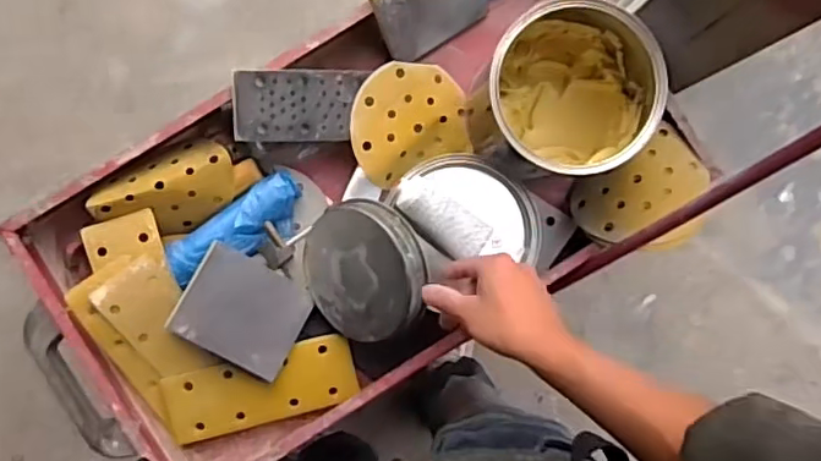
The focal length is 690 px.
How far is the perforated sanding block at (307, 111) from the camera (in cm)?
69.9
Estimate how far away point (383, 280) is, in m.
0.644
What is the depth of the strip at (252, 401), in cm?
72.0
